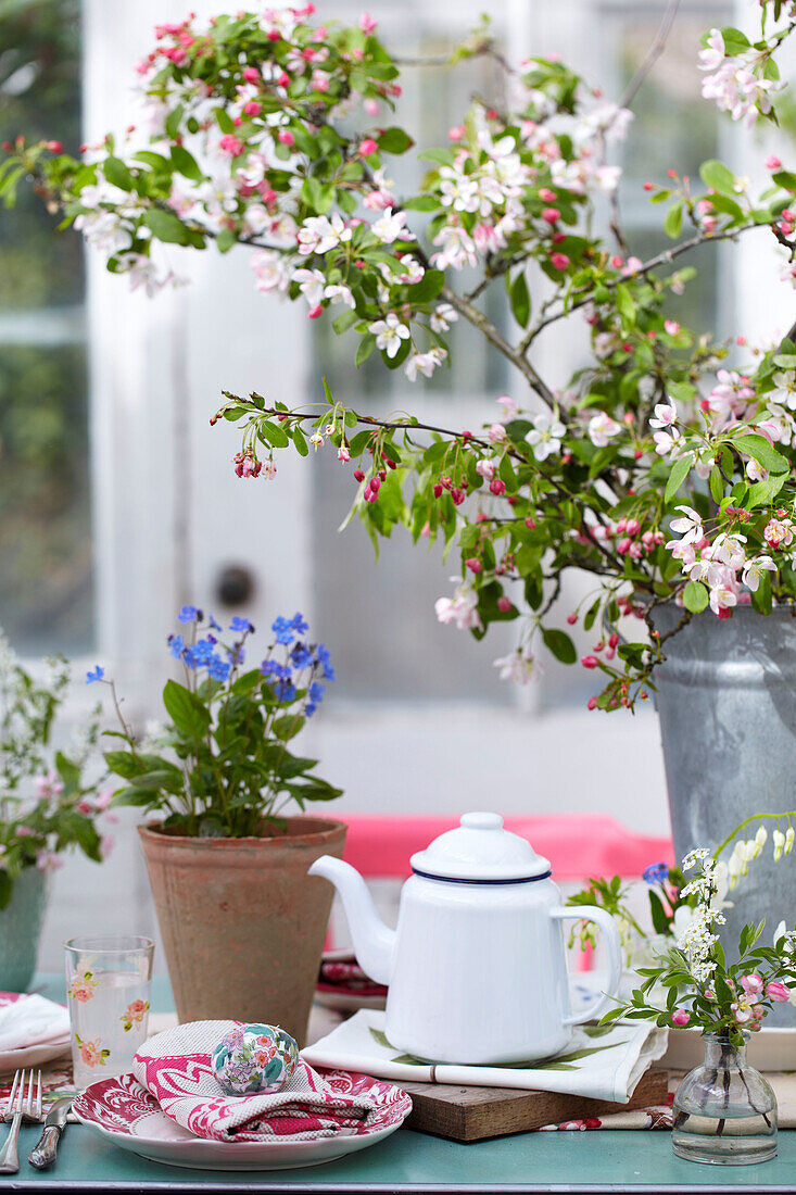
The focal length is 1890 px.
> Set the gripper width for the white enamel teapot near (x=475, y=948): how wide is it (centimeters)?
My estimate is 21.1 cm.
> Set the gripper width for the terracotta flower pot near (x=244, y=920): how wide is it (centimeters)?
My estimate is 13.6 cm.
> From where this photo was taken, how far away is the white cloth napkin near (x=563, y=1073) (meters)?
Roughly 1.293 m.
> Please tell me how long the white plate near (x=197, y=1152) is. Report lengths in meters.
It comes to about 0.207 m.
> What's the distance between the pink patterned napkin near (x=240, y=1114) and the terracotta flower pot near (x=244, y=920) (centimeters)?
About 22.1 cm.
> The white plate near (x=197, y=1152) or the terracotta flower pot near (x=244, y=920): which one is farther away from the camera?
The terracotta flower pot, by depth.
